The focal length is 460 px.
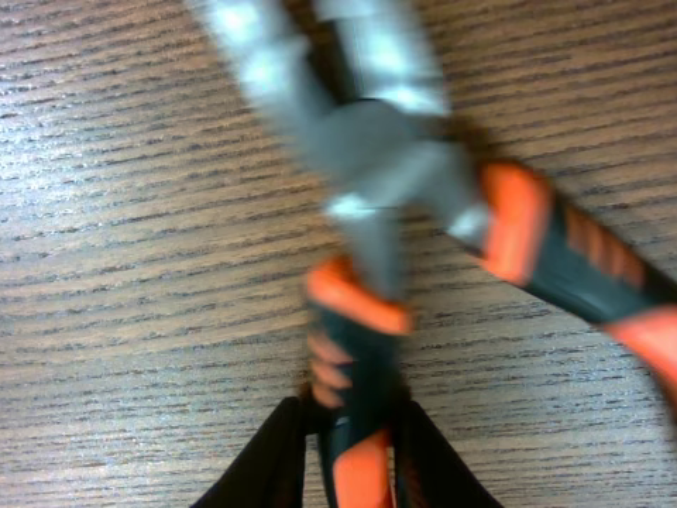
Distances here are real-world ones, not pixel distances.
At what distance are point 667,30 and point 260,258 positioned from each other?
3.16 inches

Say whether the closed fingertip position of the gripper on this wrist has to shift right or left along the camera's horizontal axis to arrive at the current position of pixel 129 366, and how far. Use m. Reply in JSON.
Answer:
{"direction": "left", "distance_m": 0.047}

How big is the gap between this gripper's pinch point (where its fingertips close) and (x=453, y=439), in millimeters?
24

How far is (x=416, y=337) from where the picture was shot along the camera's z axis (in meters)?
0.092

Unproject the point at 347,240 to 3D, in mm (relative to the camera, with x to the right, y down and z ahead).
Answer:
(2, -3, 87)

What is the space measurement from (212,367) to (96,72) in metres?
0.061

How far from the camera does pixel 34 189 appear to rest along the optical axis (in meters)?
0.089

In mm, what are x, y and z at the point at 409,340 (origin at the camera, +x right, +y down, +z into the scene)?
(14, 18, 92)

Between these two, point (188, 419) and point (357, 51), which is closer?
point (357, 51)

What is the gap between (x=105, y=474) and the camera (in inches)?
4.26

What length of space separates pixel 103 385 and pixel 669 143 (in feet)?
0.399

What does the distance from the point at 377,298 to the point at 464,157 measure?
0.030m

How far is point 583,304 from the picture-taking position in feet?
0.270

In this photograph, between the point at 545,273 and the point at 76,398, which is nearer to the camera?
the point at 545,273

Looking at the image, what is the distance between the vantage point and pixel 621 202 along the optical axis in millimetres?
81

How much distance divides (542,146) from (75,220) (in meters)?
0.089

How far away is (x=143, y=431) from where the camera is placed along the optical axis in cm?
10.4

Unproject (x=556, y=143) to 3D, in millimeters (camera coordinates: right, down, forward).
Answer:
(38, -19, 79)

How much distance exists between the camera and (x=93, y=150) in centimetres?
8.6

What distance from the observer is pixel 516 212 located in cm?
7.8

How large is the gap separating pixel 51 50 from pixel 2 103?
0.014m

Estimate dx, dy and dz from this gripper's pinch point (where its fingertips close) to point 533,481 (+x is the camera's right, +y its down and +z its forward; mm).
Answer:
(41, 16, 5)

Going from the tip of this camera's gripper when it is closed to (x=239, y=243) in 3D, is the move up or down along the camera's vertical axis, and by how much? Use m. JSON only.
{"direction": "up", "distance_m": 0.037}

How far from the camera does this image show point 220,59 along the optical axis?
80mm
